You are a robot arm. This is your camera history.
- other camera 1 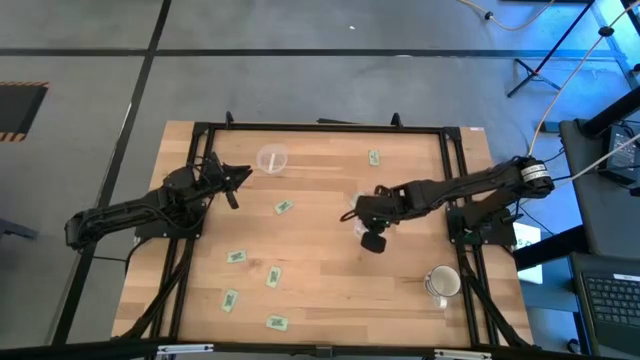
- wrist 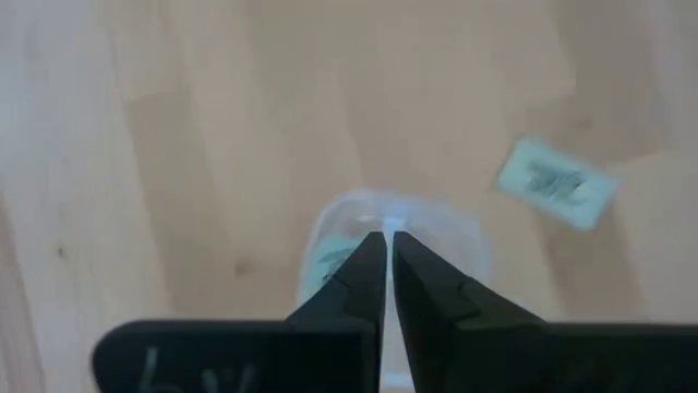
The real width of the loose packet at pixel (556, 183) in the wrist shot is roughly 38 millimetres.
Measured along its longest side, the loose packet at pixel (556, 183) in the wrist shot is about 68 millimetres.
